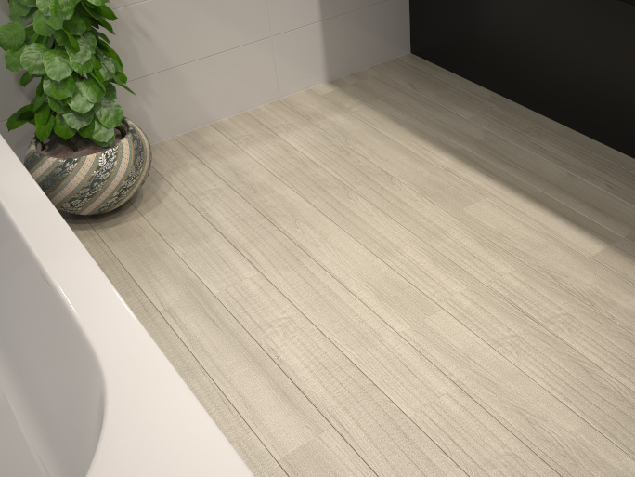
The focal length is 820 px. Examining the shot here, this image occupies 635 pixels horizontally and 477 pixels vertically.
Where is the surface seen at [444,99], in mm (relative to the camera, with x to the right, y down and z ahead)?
(524, -576, 3356)

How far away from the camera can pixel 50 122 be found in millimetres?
2644

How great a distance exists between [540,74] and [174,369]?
7.47 feet

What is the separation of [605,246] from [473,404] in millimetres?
768

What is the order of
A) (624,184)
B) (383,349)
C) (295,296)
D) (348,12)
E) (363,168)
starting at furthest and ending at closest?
(348,12) → (363,168) → (624,184) → (295,296) → (383,349)

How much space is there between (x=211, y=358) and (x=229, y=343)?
70mm

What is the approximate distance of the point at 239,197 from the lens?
9.46ft

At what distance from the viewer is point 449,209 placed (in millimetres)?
2711

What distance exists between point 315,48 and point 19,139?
1243 mm

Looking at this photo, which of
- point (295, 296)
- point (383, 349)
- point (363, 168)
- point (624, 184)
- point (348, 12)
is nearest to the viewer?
point (383, 349)

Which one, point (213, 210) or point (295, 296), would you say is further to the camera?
point (213, 210)

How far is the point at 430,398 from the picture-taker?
2063mm

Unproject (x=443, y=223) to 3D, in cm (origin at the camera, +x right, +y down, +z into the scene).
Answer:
(41, -5, 265)

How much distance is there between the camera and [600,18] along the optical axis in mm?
2737

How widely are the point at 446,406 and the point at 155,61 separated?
69.4 inches

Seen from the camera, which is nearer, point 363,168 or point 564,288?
point 564,288

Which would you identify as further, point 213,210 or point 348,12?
point 348,12

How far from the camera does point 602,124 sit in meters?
2.92

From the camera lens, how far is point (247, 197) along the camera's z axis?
2.88 metres

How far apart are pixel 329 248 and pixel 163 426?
1465 mm

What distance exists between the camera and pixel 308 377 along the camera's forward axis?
2159 millimetres

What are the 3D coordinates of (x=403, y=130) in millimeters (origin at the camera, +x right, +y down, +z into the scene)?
(334, -419, 3170)

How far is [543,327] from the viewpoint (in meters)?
2.22
